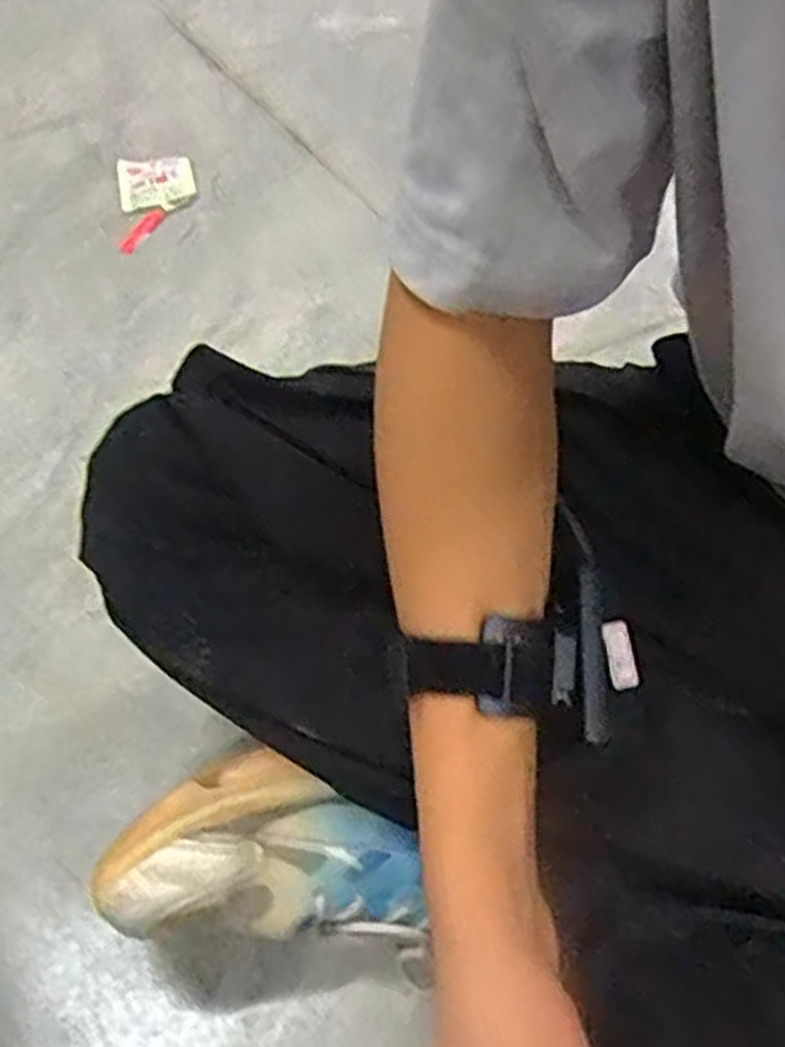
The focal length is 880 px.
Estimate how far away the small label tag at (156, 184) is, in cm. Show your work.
Opposite edges: (117, 183), (196, 183)
Physical span ≈ 9.5 cm
Span in pixels = 196 − 117 = 79 px
Distance from the camera = focal length × physical span ÷ span in pixels = 880 × 9.5 ÷ 79 = 105.8 cm
